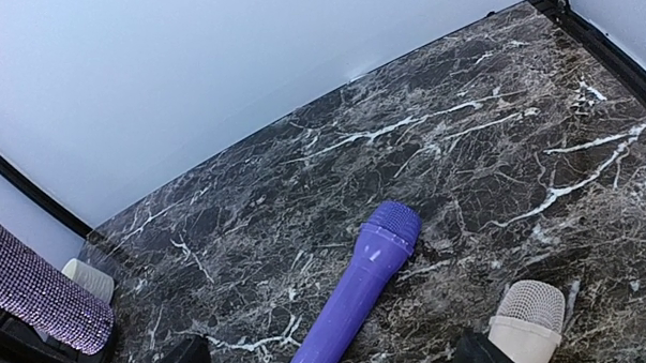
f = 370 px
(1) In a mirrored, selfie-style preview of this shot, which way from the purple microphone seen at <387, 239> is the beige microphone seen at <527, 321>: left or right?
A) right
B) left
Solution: B) left
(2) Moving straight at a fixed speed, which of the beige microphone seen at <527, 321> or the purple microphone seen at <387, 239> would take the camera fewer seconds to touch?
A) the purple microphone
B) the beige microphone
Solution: B) the beige microphone
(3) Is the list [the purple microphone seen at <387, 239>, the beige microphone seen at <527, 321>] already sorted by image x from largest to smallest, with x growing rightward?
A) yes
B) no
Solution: B) no
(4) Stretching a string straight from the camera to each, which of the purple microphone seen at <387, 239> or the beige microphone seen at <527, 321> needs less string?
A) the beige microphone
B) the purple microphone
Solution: A) the beige microphone
